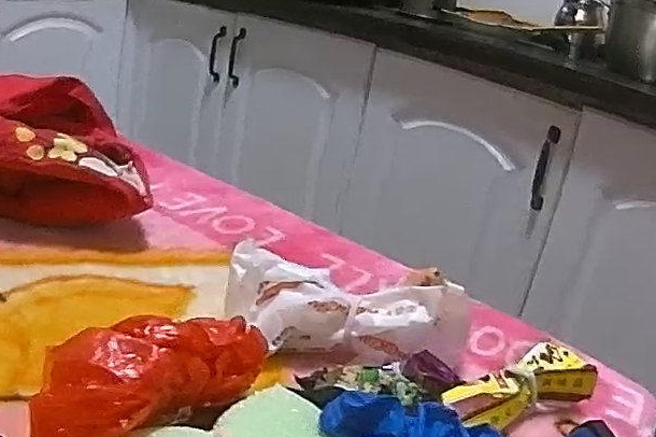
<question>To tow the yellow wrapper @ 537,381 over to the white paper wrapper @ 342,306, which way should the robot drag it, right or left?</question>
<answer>Left</answer>
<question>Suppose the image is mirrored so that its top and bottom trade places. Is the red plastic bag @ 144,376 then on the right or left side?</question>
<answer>Left</answer>
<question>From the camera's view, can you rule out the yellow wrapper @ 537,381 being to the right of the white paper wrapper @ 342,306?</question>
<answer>No</answer>
